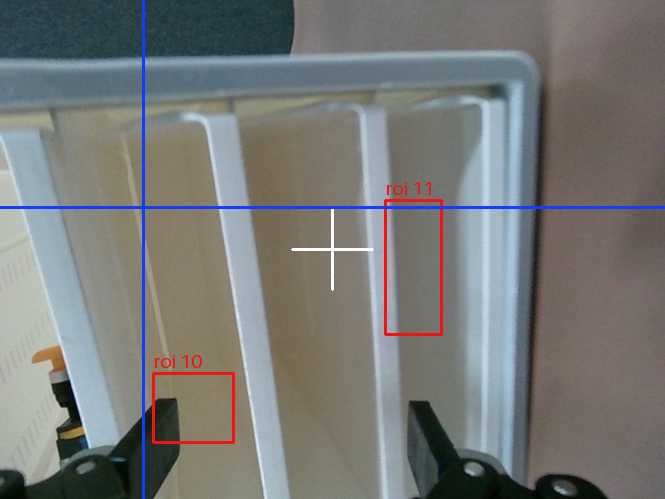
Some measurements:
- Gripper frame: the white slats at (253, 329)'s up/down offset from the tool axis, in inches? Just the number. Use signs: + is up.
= +1.4
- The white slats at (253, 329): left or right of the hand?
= left
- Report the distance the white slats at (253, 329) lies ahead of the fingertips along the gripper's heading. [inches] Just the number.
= 0.5
